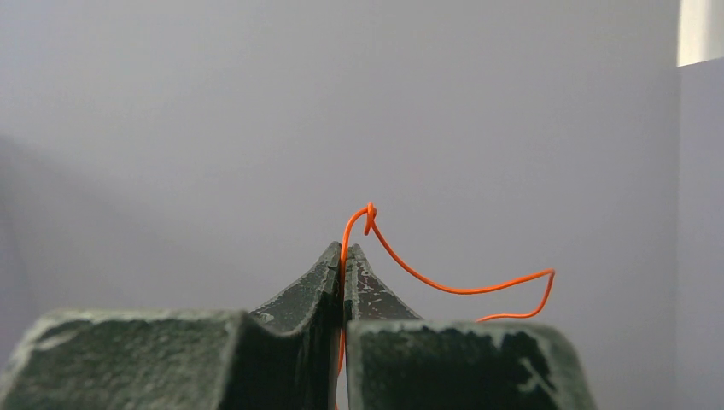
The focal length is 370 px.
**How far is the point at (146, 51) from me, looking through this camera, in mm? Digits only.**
586

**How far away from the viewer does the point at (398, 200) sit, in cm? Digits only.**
67

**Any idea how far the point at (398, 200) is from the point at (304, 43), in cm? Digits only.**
31

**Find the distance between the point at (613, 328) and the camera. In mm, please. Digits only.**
786

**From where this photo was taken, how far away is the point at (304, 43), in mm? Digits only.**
621

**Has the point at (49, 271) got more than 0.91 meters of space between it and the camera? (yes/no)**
no

